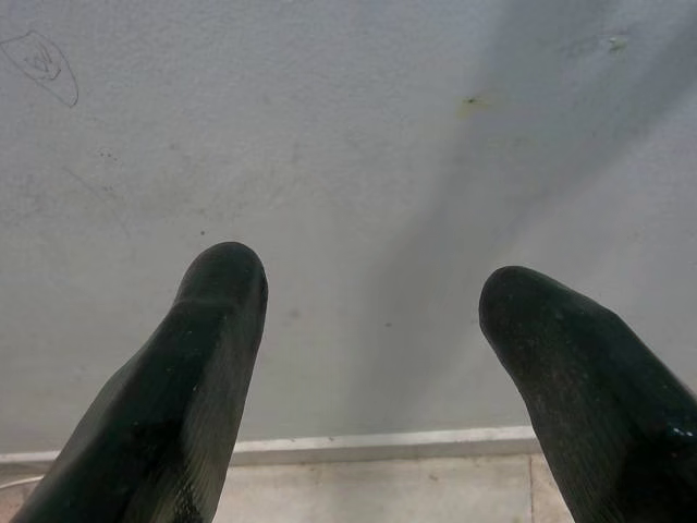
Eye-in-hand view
Question: Would you say the spot at pixel (197, 167) sits under 50cm away from the camera?
Answer: Yep.

Question: What's nearer the camera in this picture, the spot at pixel (4, 117) or the spot at pixel (535, 282)?
Answer: spot at pixel (535, 282)

Question: Depth of the spot at pixel (433, 36) from the viewer, in centimetres?
Answer: 23.4

